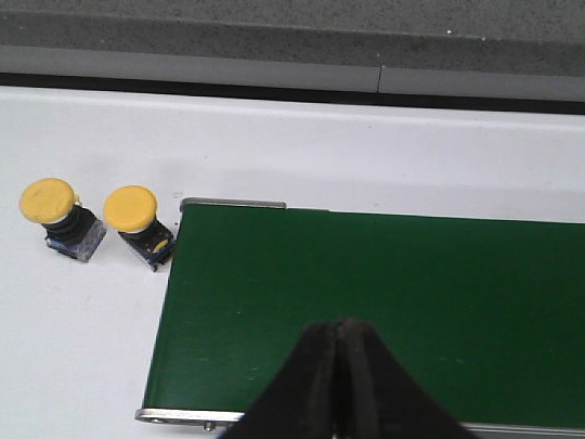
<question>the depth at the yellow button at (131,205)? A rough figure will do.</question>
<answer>39 cm</answer>
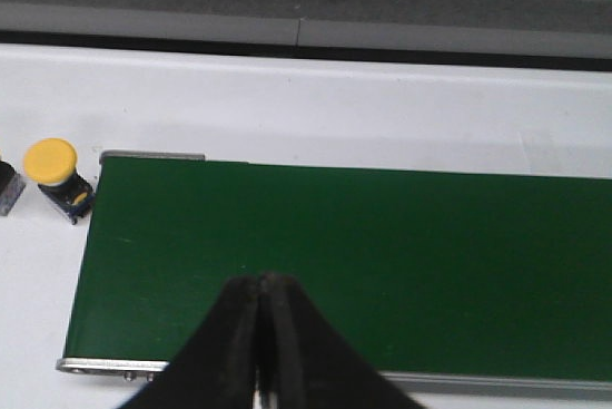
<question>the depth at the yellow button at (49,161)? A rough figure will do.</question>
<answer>40 cm</answer>
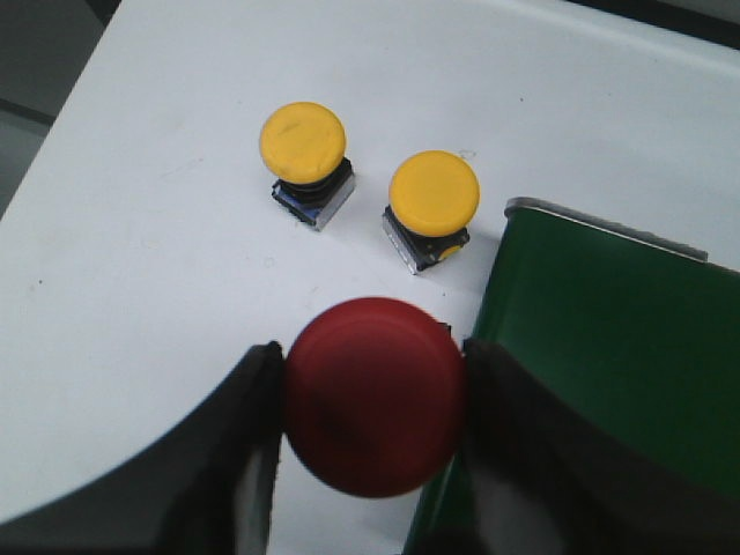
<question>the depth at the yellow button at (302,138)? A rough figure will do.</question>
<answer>25 cm</answer>
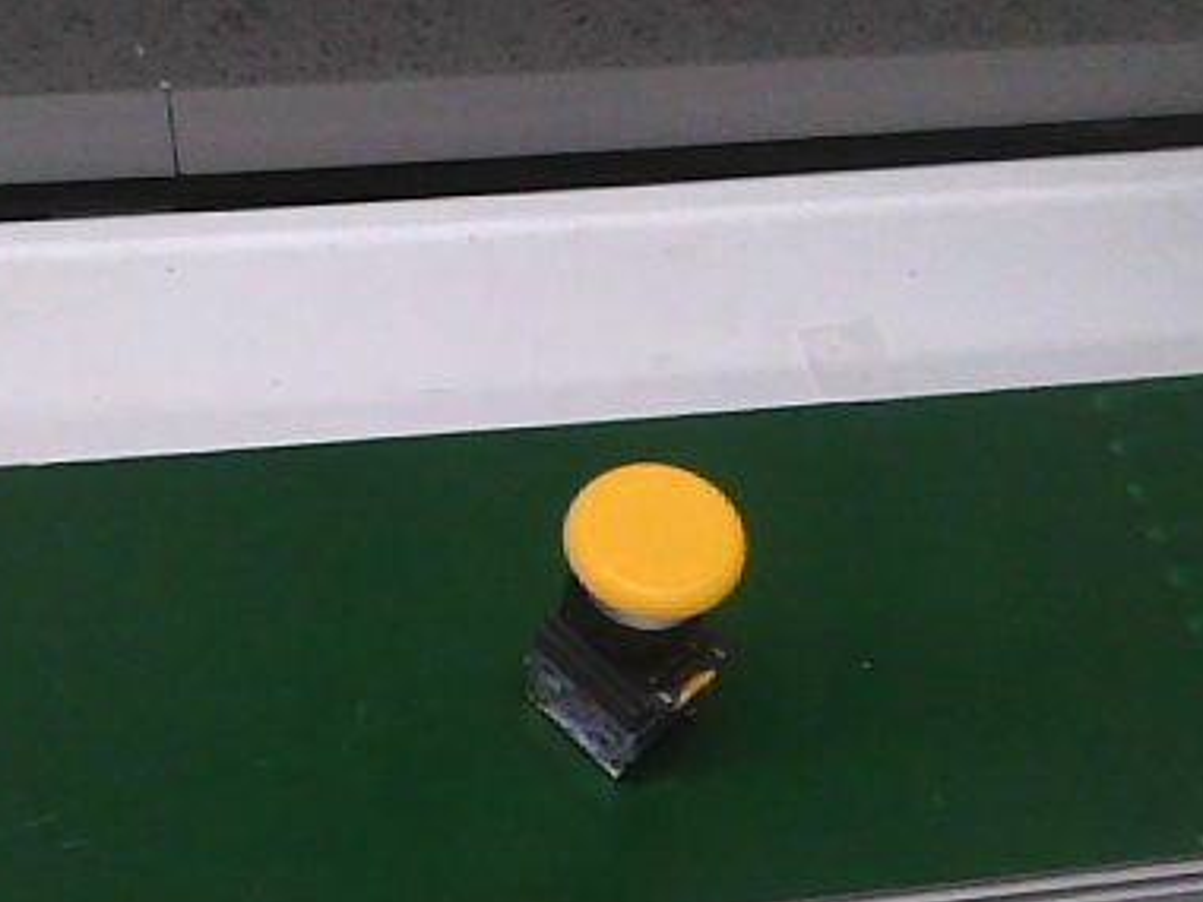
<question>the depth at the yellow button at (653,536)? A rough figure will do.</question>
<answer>31 cm</answer>
